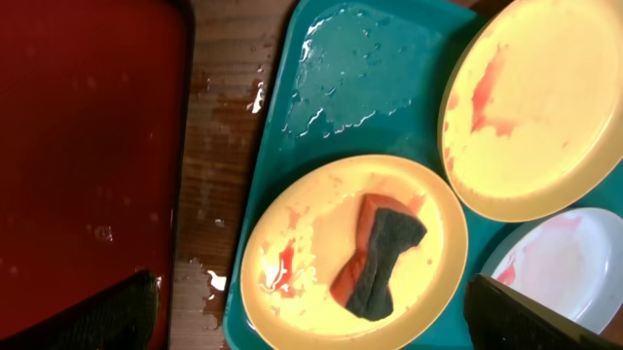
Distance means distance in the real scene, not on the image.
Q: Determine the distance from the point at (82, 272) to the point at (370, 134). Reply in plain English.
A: The point at (370, 134) lies at a distance from the point at (82, 272) of about 9 in.
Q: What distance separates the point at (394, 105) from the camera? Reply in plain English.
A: Measured from the camera, the point at (394, 105) is 9 in away.
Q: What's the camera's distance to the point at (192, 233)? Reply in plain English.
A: The camera depth at the point at (192, 233) is 9 in.
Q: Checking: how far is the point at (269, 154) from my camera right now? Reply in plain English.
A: Along the camera's viewing axis, the point at (269, 154) is 9 in out.
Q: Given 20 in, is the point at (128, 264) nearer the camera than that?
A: Yes
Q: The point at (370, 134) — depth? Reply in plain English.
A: The picture puts the point at (370, 134) at a depth of 9 in.
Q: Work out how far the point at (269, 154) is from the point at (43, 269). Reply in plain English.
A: The 3D distance between the point at (269, 154) and the point at (43, 269) comes to 7 in.
